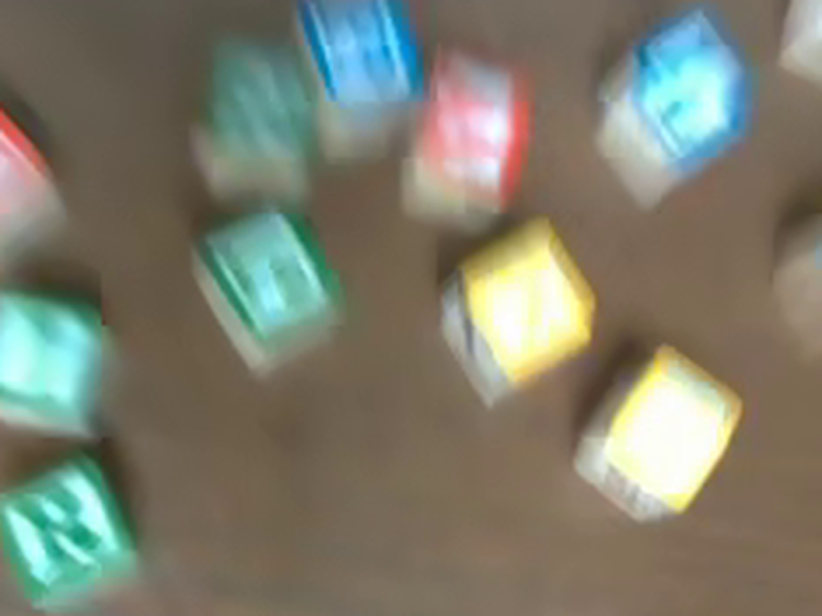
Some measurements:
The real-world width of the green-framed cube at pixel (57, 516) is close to 0.031 m.
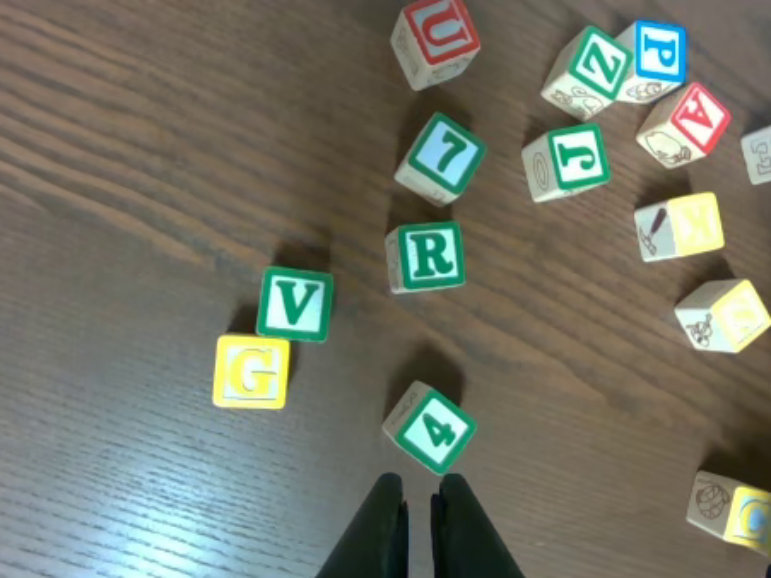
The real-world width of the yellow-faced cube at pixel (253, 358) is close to 0.030 m.
